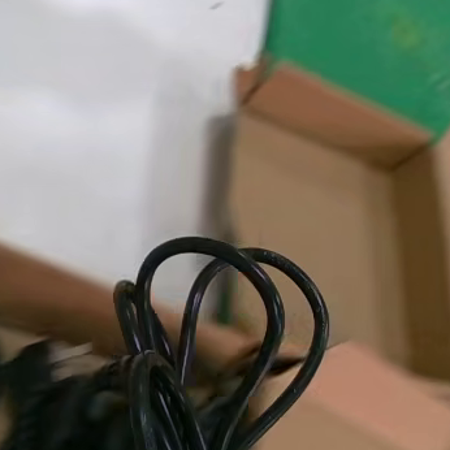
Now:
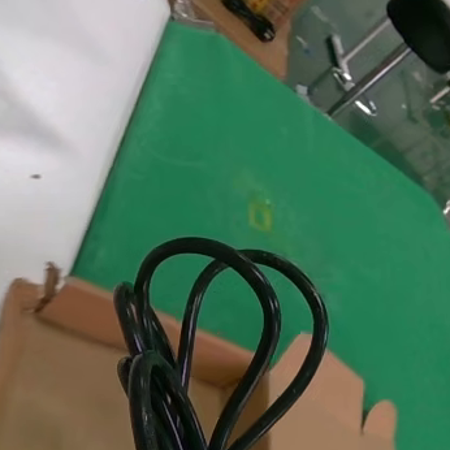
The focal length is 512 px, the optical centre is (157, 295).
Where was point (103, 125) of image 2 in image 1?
out of view
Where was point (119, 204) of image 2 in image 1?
[284, 26]
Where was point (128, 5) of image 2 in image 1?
out of view
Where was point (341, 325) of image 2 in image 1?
out of view
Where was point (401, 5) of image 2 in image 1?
out of view
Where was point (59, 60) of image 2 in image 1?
out of view
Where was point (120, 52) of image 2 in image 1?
out of view
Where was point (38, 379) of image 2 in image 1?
[253, 154]
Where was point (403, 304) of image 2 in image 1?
out of view
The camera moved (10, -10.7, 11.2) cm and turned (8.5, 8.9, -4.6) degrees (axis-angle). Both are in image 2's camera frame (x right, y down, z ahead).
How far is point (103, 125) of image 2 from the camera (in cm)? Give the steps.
In image 1: out of view, so can't triangulate
Depth by eye ~ 51.2 cm
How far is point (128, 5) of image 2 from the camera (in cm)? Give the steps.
In image 1: out of view, so can't triangulate
Depth by eye ~ 63.3 cm
